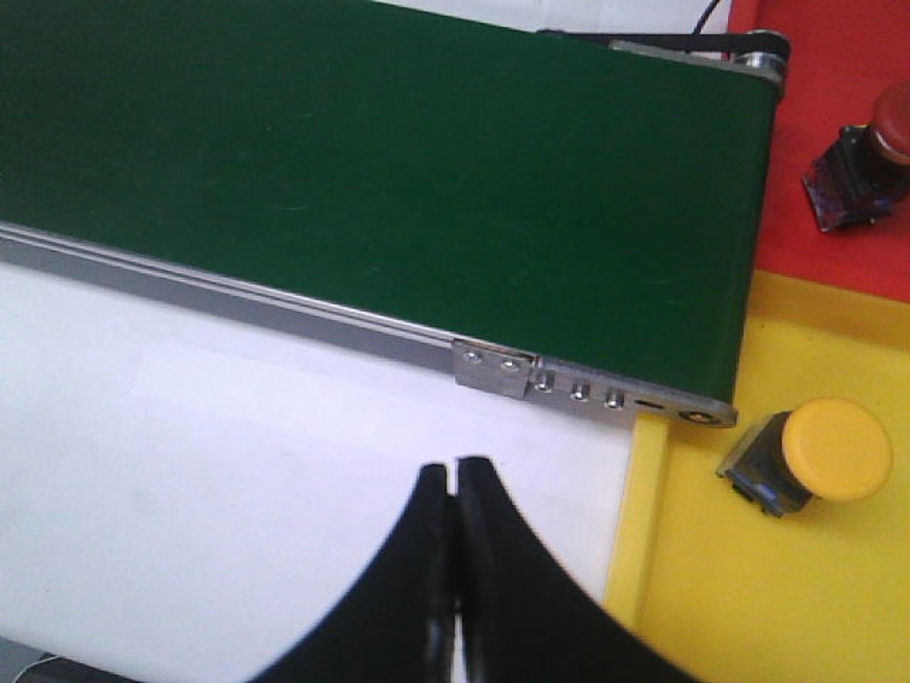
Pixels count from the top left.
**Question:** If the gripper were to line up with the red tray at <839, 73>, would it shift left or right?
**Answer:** right

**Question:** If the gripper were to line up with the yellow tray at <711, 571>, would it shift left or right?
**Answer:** right

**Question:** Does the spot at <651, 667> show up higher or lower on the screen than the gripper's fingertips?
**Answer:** lower

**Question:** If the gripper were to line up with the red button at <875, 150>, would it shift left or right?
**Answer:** right

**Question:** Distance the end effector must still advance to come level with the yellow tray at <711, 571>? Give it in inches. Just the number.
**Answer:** 6.2

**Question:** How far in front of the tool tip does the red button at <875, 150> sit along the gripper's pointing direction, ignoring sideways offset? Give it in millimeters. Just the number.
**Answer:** 223

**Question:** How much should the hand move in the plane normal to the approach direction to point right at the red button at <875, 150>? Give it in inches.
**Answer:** right by 7.2, then up by 1.3

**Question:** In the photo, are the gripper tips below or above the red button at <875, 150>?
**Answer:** below

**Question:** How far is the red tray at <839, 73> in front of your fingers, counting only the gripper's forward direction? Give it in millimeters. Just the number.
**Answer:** 324

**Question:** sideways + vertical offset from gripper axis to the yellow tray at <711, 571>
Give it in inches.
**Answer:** right by 4.4, then down by 5.5

